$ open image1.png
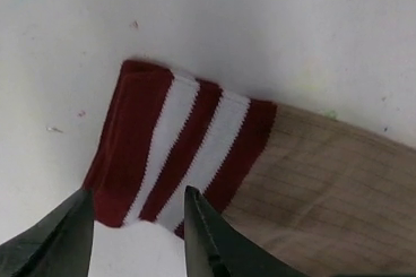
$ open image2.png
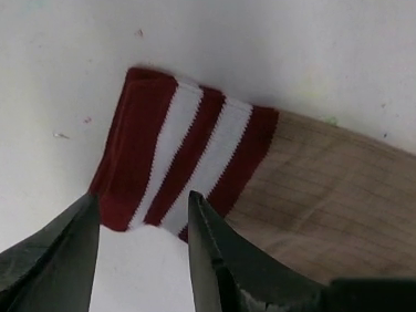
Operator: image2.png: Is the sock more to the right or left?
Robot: right
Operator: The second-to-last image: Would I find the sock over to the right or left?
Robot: right
